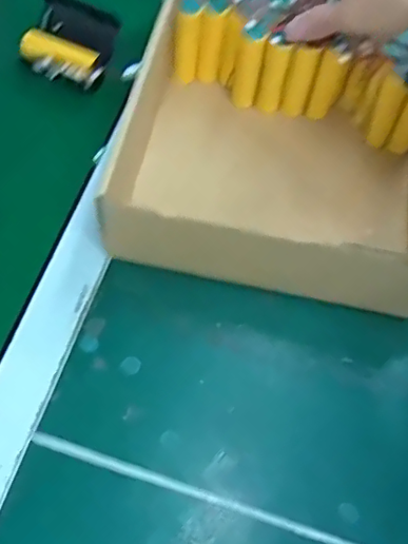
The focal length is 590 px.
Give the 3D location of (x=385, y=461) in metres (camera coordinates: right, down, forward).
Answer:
(0.122, 0.128, 0.398)

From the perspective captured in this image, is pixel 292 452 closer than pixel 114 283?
Yes

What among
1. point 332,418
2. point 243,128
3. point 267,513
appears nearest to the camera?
point 267,513

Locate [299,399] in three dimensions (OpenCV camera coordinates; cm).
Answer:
(6.7, 8.9, 41.0)

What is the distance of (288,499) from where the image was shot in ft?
1.242

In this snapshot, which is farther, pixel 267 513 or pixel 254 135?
pixel 254 135

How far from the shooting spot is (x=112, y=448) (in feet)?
1.244

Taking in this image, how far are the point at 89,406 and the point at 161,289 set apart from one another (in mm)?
109

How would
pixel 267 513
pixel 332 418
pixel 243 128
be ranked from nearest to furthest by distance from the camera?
pixel 267 513 < pixel 332 418 < pixel 243 128

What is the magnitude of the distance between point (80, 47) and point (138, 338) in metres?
0.274

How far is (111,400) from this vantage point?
1.295 feet

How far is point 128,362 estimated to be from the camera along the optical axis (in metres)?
0.413

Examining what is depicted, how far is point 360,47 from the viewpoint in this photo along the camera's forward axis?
0.475 metres

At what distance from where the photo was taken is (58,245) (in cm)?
44.9

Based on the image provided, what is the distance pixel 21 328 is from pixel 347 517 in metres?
0.258

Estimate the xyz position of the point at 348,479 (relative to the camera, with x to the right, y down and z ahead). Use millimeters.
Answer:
(96, 139, 391)

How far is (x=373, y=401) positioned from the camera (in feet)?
1.362

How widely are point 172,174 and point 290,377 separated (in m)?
0.217

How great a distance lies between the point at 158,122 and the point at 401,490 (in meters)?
0.347

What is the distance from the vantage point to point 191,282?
0.456m

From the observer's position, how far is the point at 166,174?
530mm

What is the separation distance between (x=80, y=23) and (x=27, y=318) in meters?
0.283

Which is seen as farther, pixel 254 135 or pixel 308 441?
pixel 254 135
